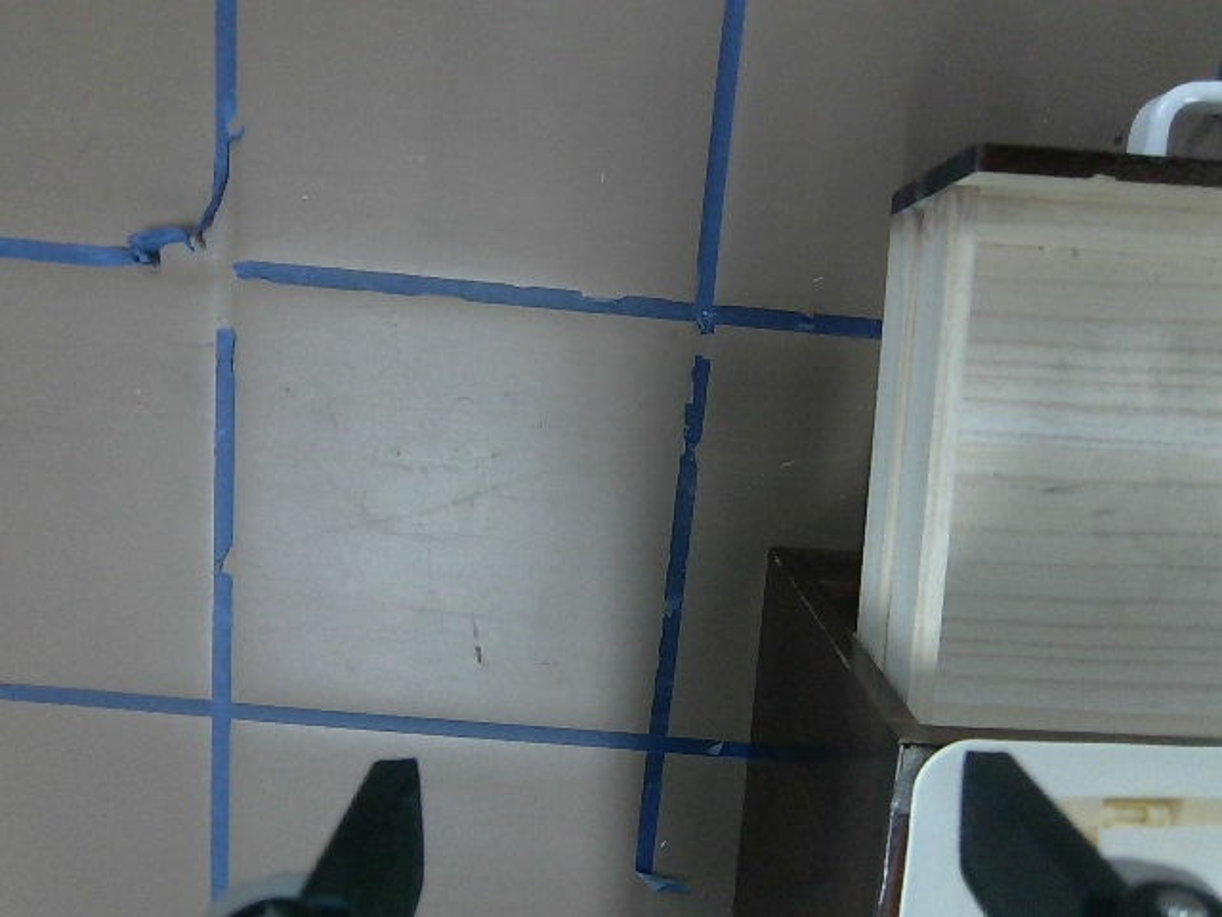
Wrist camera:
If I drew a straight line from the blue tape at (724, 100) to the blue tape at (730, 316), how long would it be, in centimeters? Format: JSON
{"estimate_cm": 10.4}
